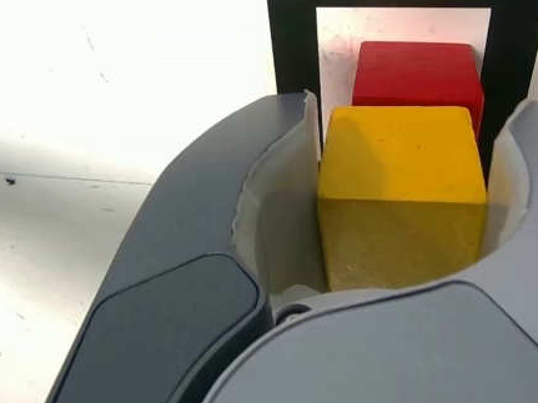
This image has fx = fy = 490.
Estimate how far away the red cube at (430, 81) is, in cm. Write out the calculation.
Real span ~ 4.0 cm
Edge pixels: (357, 70), (481, 90)
Apparent span = sqrt((481 - 357)**2 + (90 - 70)**2) = 126 px
Depth = focal length * real span / apparent span = 490 * 4.0 / 126 = 15.6 cm
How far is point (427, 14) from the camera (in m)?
0.173
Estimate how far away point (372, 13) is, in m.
0.175
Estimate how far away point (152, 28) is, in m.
0.193
